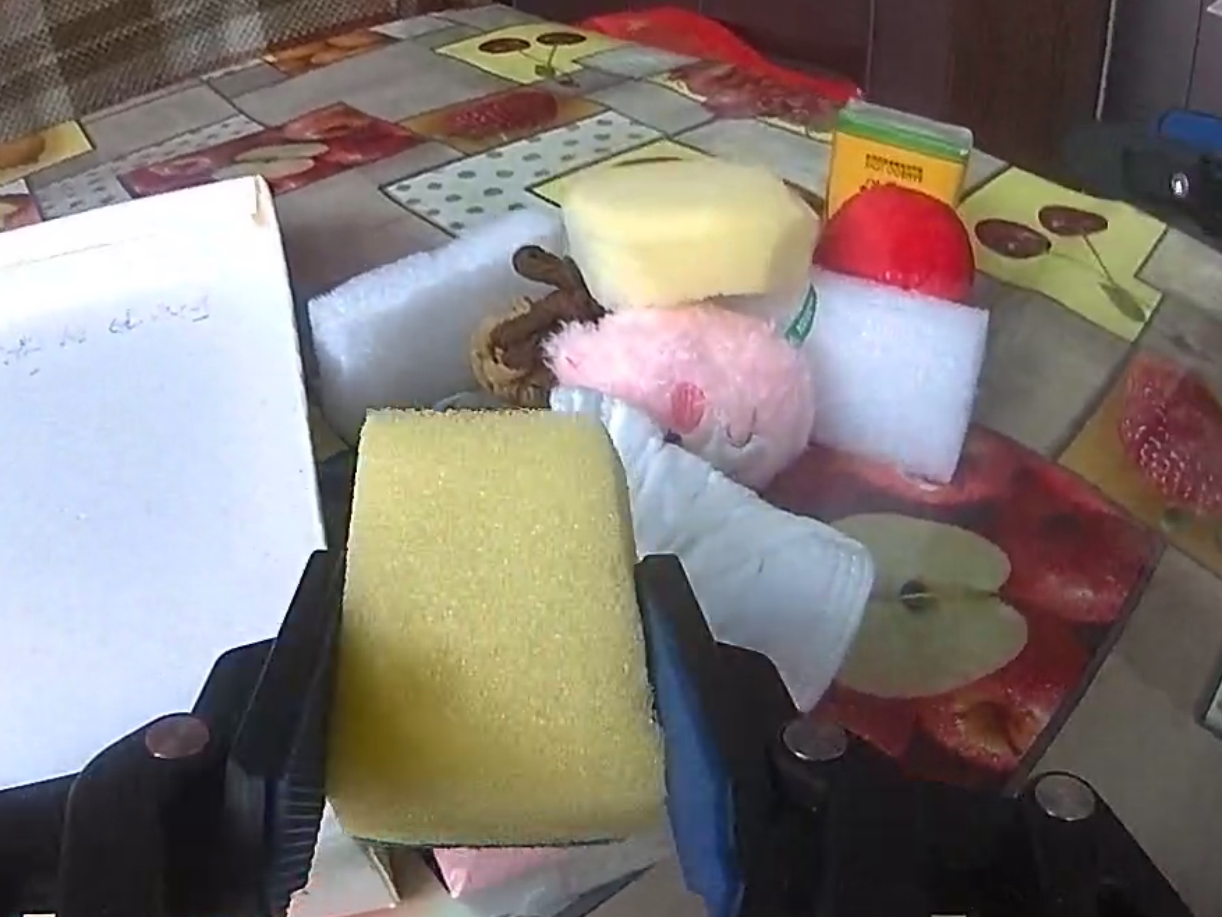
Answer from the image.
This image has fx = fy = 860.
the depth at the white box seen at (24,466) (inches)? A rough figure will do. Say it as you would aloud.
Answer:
eleven inches
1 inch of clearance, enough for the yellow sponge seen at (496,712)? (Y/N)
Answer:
N
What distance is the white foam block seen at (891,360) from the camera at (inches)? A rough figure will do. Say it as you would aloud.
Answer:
nine inches
